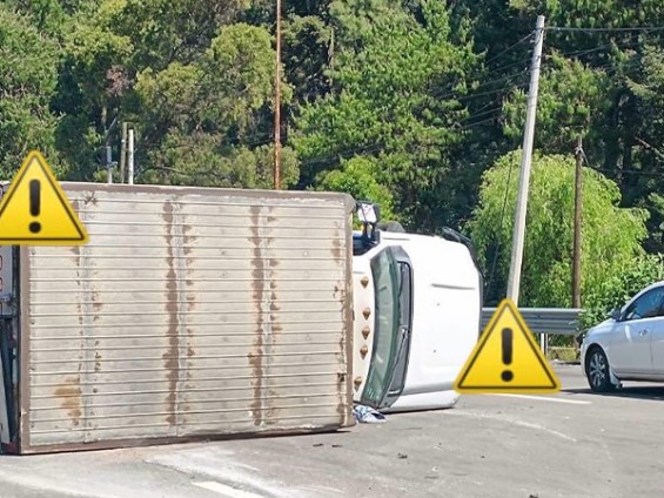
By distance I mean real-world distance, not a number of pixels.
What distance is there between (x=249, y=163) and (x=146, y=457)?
46775mm

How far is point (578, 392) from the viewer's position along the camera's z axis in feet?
66.4

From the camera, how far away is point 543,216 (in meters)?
45.3

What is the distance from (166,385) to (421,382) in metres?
3.53

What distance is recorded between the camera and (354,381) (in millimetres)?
15247

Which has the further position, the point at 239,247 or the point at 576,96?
the point at 576,96

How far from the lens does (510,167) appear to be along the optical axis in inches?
1869

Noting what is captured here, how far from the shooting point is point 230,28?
5678cm

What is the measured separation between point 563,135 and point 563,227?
11.7 meters

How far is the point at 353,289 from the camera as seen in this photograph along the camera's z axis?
49.2 feet

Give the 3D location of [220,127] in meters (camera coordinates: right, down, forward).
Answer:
(-4.50, -4.90, 61.06)

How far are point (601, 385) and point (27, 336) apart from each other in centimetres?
966

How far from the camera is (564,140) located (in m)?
56.2

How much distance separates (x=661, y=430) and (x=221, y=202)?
492cm

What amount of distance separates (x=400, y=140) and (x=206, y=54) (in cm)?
947

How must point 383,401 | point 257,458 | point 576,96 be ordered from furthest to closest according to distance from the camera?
point 576,96
point 383,401
point 257,458

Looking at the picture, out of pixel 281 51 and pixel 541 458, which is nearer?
pixel 541 458

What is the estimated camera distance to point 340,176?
60848 mm

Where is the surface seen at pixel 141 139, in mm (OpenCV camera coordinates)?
(-7589, -4380, 60476)

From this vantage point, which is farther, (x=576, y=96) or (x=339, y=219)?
(x=576, y=96)

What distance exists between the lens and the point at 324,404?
564 inches

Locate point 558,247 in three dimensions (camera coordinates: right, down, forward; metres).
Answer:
(6.81, -0.05, 45.42)

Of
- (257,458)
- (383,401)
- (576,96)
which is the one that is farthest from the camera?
(576,96)
